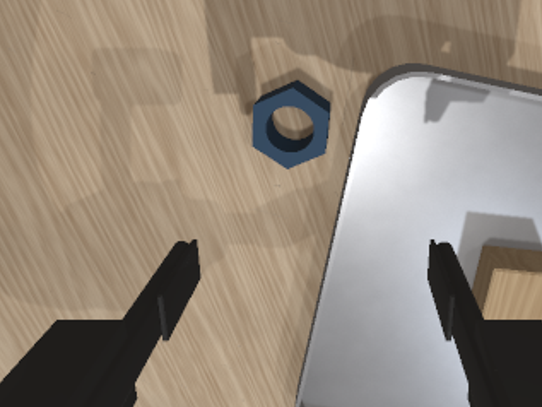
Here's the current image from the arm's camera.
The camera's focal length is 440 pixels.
What's the range from the camera to the tray @ (474, 197) (millimeters)?
Answer: ~240 mm
distance from camera to the block @ (515, 284) (millimeters)?
Answer: ~233 mm
Pick the farther one: the nut @ (281, 142) or the surface at (388, 361).
Answer: the surface at (388, 361)
quick q: the surface at (315, 67) farther from cam than the surface at (228, 238)?
Answer: nope
Please report the distance between the lens and the surface at (45, 108). Answer in millimeters.
Answer: ~266 mm
Which is farther away in this picture, the surface at (341, 33) or the surface at (385, 283)?
Answer: the surface at (385, 283)
What's the camera depth reading for the surface at (204, 380) (millimeters)?
Answer: ~344 mm
